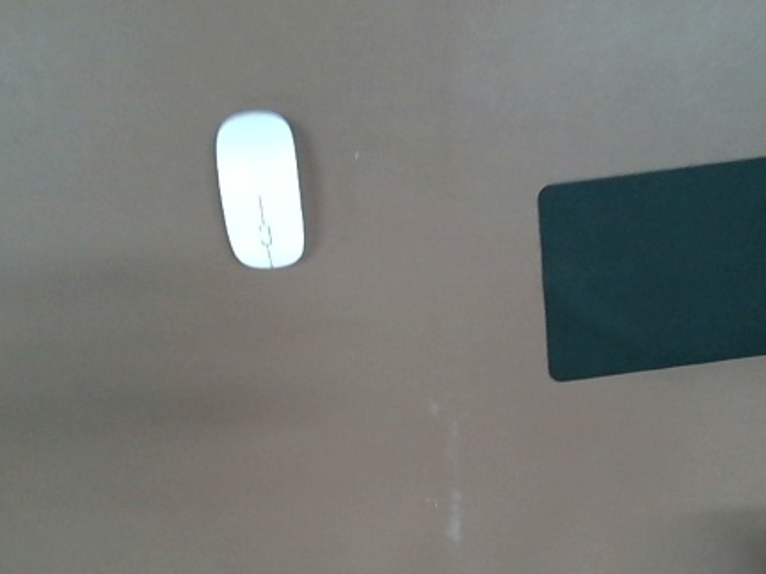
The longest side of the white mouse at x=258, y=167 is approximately 0.112 metres.
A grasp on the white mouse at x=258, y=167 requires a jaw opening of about 0.056 metres.
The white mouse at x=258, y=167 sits 0.498 metres from the camera.
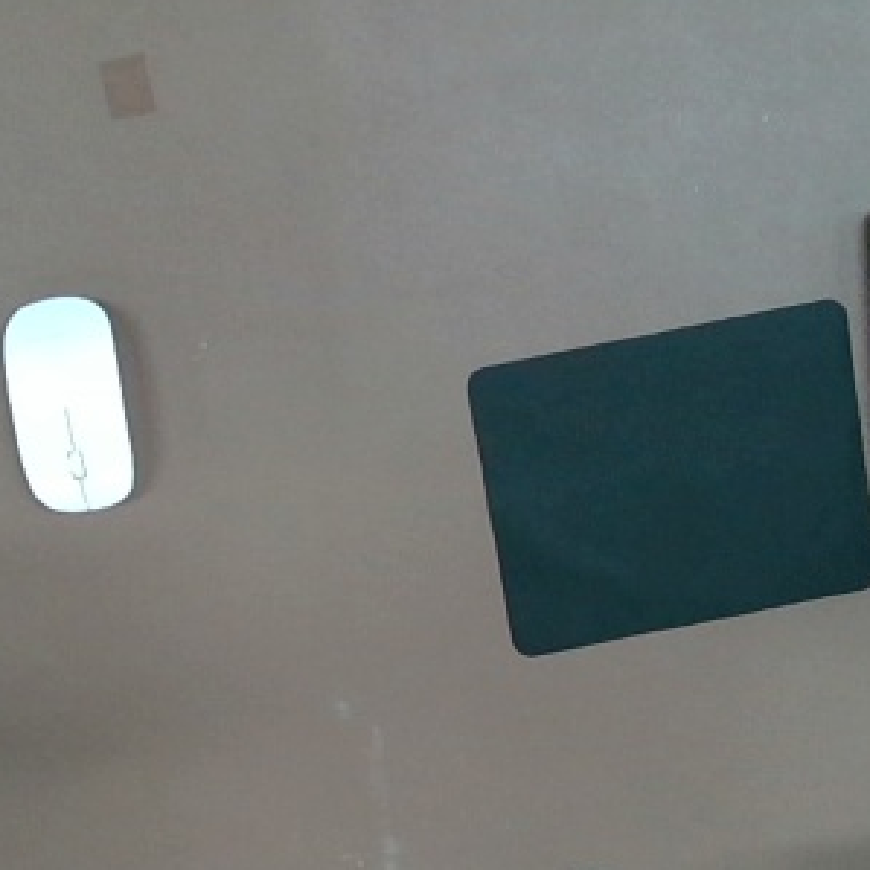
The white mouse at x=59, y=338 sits 0.577 metres from the camera.
